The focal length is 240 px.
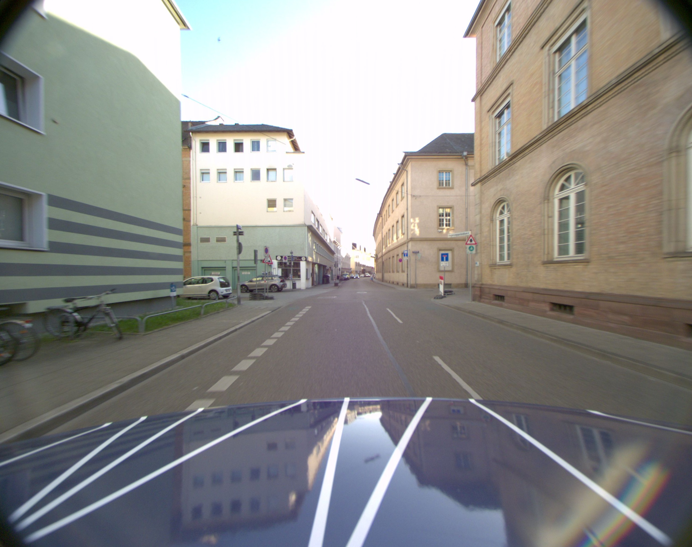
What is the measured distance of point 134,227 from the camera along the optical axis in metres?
8.14

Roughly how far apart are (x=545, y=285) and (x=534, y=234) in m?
1.78

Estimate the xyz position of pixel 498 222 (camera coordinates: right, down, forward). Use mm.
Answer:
(6639, -2350, 10681)

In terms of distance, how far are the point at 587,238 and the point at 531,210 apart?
2.41 m

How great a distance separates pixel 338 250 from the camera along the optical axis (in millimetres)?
69603

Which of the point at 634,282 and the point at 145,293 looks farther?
the point at 145,293

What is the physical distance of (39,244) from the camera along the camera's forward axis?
5692 millimetres

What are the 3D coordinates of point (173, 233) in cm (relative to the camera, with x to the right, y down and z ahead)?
(-714, -174, 996)

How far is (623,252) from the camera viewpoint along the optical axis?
5.54 m

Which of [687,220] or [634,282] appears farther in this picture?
[634,282]

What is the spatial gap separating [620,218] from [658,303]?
79.5 inches

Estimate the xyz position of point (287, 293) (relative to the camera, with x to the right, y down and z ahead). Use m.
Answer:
(-4.99, 1.43, 20.11)

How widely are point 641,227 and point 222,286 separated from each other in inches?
679

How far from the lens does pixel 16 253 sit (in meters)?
5.50

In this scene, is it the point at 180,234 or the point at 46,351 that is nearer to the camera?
the point at 46,351

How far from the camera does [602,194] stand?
6.02 metres

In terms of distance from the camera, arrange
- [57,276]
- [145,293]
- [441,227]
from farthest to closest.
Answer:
[441,227], [145,293], [57,276]

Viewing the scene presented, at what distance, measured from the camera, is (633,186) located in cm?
537

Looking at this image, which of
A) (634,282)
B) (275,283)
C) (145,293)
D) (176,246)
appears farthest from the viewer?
(275,283)

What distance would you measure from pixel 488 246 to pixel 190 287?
16422 mm

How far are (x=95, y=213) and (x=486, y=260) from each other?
14312 mm

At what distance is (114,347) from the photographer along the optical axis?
5407 mm

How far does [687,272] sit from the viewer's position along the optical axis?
4.52 m
